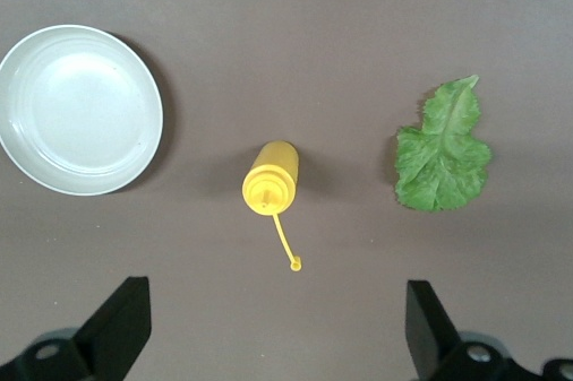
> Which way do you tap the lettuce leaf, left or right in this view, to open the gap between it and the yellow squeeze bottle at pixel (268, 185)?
right
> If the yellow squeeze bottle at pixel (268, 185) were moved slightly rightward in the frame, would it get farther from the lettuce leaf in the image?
no
